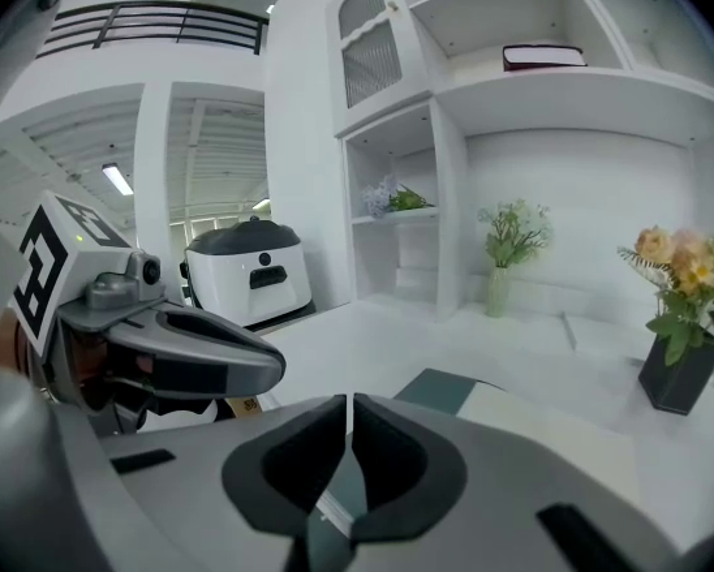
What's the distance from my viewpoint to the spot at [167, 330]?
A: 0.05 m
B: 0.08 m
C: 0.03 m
B: 0.08 m
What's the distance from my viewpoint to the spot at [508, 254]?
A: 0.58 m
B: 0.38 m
B: 0.38 m
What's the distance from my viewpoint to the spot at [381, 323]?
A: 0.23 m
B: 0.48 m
B: 0.48 m
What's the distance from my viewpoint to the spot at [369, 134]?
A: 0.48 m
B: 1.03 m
A: 0.48 m
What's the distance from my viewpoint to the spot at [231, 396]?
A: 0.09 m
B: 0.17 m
A: 0.09 m
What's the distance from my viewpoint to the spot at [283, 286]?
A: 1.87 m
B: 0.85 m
B: 0.85 m
